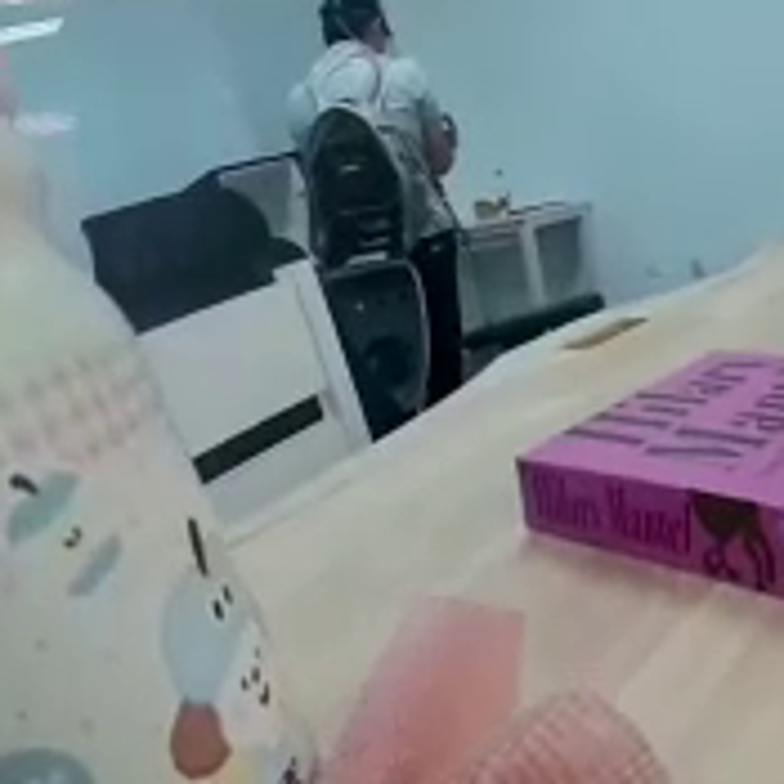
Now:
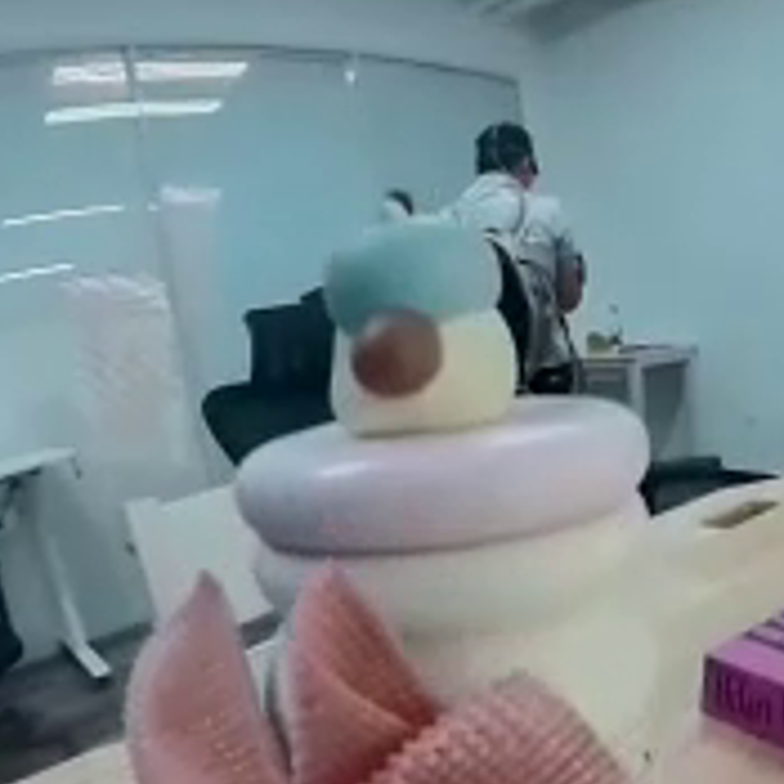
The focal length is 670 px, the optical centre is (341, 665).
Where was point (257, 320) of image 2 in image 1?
[95, 226]
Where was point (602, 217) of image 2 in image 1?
[464, 75]
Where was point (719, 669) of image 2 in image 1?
[535, 472]
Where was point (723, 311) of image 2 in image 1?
[604, 158]
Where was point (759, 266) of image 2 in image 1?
[640, 111]
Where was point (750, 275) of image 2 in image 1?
[632, 122]
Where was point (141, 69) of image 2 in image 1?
out of view
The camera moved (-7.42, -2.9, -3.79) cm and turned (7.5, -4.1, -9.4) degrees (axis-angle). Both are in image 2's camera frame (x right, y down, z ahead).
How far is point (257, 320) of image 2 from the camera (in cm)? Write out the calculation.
In image 1: (95, 226)
Lens distortion: too large to triangulate
Estimated depth ≈ 108.6 cm
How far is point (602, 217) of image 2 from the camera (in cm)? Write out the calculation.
In image 1: (464, 75)
Lens distortion: too large to triangulate
Estimated depth ≈ 314.0 cm
